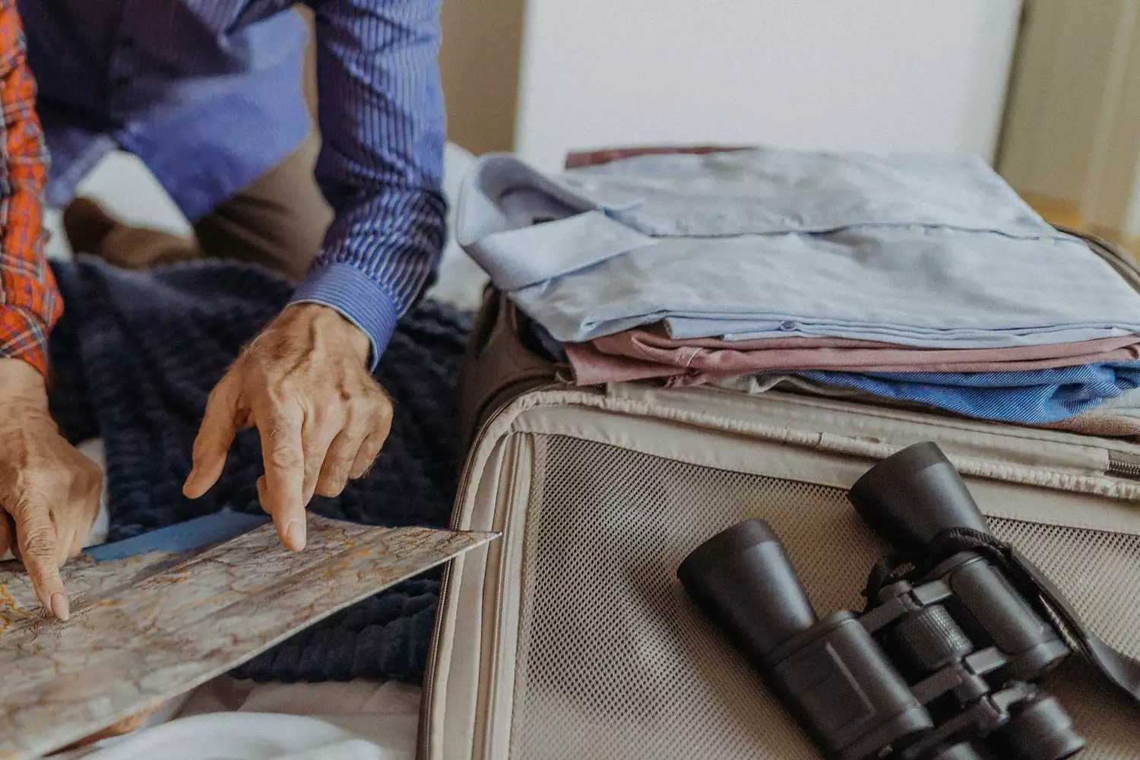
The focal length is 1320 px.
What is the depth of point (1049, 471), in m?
0.78
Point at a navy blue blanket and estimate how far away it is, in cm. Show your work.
Pixel: (161, 408)
Endpoints: (55, 271), (438, 586)
Size in the image = √((438 - 55)² + (586 - 271)²) = 496 px
Real size ≈ 35.6 cm
Distance from the camera = focal length · real size / size in the image = 1320 · 35.6 / 496 = 94.7 cm
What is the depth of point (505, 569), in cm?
72.6
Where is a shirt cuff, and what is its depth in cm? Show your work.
Pixel: (353, 302)
Endpoints: (310, 270), (394, 332)
Size in the image = √((394 - 310)² + (332 - 270)²) = 104 px
Real size ≈ 7.0 cm
Distance from the camera = focal length · real size / size in the image = 1320 · 7.0 / 104 = 88.8 cm
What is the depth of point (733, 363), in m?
0.78
